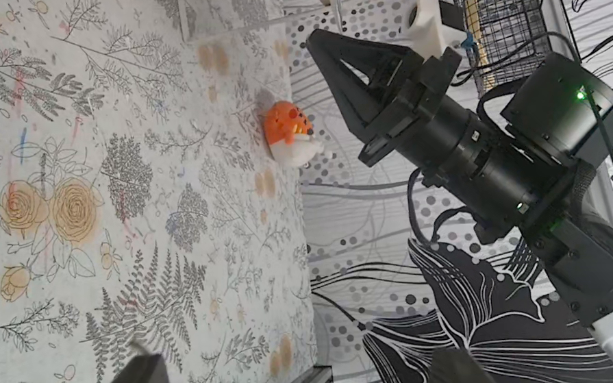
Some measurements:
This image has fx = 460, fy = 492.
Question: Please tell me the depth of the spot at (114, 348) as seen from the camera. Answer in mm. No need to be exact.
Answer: 336 mm

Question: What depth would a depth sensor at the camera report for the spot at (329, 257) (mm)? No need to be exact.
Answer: 844 mm

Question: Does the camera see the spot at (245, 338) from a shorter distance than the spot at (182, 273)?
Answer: Nope

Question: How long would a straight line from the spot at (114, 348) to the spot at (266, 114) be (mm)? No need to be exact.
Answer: 382 mm

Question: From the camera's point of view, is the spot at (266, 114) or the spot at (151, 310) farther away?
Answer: The spot at (266, 114)

